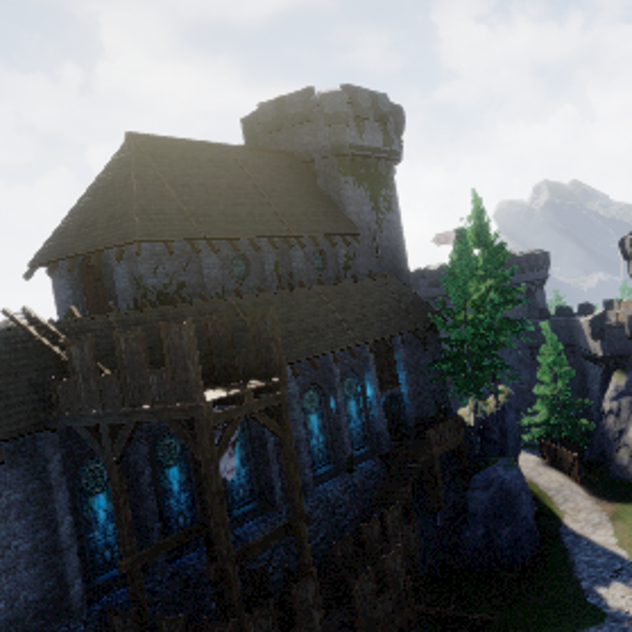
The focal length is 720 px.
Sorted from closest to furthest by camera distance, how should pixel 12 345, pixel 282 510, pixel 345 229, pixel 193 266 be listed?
1. pixel 12 345
2. pixel 282 510
3. pixel 193 266
4. pixel 345 229

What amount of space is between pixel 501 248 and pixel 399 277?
6.91 m

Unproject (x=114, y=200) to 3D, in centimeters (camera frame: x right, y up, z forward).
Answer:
(-831, 509, 3391)

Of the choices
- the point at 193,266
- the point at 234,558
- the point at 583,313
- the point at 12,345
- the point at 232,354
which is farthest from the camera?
the point at 583,313

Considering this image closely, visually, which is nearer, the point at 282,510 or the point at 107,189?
the point at 282,510

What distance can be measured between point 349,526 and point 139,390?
16.1 metres

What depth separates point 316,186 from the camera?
43.7 m

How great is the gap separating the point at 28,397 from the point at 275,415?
7.66 m

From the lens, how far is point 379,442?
124 ft

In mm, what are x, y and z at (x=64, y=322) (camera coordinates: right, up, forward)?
(-8239, -158, 27427)

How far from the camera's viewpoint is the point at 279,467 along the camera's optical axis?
32375 mm

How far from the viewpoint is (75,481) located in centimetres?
2543

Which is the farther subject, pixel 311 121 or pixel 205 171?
pixel 311 121

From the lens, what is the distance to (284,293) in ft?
118

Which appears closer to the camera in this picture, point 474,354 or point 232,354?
point 232,354

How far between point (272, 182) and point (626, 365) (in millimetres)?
30316

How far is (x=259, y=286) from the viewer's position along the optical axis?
35.5 m

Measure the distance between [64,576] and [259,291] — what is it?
49.5 ft

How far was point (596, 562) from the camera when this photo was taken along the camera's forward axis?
37354mm

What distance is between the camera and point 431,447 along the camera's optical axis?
3577cm

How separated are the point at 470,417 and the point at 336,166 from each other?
57.8ft

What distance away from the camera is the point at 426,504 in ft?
125

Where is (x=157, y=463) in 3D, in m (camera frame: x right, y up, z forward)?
(-5.29, -5.18, 27.88)
